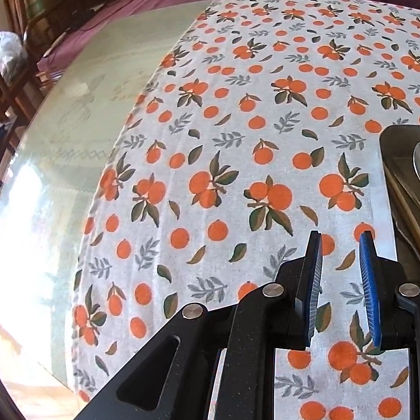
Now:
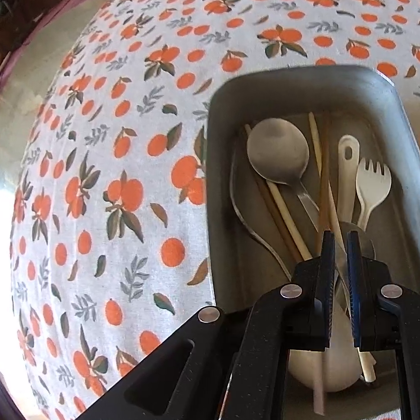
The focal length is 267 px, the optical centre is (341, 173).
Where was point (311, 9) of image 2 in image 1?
[407, 72]
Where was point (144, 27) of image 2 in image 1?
[259, 52]
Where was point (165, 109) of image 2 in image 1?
[304, 133]
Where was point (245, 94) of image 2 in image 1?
[392, 137]
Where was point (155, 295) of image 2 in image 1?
hidden
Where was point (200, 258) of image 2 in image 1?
[347, 250]
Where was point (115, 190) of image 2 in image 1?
[260, 190]
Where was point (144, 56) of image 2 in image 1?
[269, 81]
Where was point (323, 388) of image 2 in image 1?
out of view
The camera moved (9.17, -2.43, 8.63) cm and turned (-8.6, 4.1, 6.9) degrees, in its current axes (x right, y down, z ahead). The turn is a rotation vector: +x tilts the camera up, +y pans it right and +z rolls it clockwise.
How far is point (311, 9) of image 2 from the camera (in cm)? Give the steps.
Same point in image 1: (407, 72)
Lens distortion: too large to triangulate
Depth ≈ 28.5 cm
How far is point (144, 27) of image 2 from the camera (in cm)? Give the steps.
Same point in image 1: (259, 52)
Lens distortion: too large to triangulate
Depth ≈ 25.0 cm
